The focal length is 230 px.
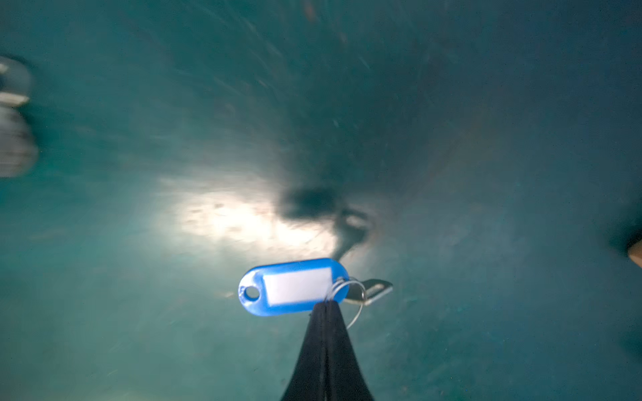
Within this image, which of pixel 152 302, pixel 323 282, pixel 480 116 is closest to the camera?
pixel 323 282

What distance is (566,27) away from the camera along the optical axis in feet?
0.37

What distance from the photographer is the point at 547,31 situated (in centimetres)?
11.4

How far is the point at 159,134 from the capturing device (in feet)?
0.40

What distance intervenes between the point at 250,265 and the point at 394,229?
0.09 m

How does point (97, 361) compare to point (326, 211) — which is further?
point (97, 361)

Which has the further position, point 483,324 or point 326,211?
point 483,324

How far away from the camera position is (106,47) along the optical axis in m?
0.11

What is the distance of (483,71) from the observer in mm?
118

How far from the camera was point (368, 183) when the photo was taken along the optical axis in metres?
0.13

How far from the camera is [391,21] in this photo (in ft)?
0.36

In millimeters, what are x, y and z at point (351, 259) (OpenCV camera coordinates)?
(18, 46, 145)

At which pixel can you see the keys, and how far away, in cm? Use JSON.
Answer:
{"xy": [295, 286], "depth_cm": 10.0}

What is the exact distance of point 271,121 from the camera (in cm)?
12.2

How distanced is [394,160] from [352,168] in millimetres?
24

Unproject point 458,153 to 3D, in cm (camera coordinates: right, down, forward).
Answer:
(7.7, -1.6, 12.9)

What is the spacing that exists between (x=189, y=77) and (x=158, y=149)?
0.04 metres

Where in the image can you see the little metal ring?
(352, 295)

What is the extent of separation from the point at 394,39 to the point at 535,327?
0.21 metres

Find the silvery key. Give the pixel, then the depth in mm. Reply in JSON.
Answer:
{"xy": [377, 289], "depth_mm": 151}
